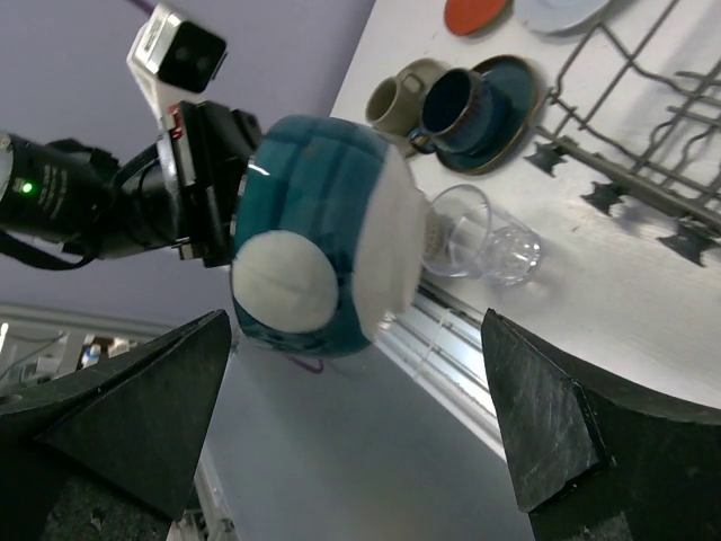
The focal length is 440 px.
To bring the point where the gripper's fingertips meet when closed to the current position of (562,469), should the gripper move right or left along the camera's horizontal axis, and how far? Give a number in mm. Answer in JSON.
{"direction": "right", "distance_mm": 43}

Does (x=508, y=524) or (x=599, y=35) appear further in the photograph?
(x=599, y=35)

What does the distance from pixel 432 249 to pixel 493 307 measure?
0.319ft

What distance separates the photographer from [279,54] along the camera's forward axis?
0.775 metres

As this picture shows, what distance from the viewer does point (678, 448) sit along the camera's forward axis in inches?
2.13

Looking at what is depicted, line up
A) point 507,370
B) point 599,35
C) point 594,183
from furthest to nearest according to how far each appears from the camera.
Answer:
point 599,35, point 594,183, point 507,370

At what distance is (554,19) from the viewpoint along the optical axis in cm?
45.1

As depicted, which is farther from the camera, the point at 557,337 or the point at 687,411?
the point at 557,337

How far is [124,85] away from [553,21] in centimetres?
59.9

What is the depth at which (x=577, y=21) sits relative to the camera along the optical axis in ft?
1.399

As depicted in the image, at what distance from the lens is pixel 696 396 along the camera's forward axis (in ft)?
0.981

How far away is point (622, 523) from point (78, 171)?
0.317 metres

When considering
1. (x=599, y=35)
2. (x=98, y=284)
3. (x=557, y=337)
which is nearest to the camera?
(x=557, y=337)

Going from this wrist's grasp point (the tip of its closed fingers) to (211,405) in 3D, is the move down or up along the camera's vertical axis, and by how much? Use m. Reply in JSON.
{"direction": "down", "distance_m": 0.023}

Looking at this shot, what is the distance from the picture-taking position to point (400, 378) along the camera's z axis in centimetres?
51.6

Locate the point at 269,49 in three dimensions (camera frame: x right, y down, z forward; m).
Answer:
(-0.173, -0.379, 0.764)

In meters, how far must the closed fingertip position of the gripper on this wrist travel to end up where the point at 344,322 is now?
0.022

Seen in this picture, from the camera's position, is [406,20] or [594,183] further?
[406,20]

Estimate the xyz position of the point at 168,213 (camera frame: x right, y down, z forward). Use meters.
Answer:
(-0.129, -0.035, 0.282)

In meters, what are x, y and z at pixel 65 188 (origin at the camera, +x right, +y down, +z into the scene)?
(-0.182, -0.048, 0.264)

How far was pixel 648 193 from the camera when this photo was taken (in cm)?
27.8

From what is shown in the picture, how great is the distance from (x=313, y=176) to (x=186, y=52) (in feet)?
0.564

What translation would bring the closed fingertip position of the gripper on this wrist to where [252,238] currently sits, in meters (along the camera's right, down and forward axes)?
(-0.036, -0.029, 0.009)

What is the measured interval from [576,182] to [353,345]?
317 mm

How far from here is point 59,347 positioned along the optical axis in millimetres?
919

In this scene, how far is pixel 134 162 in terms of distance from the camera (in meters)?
0.299

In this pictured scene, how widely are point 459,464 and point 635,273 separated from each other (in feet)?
0.778
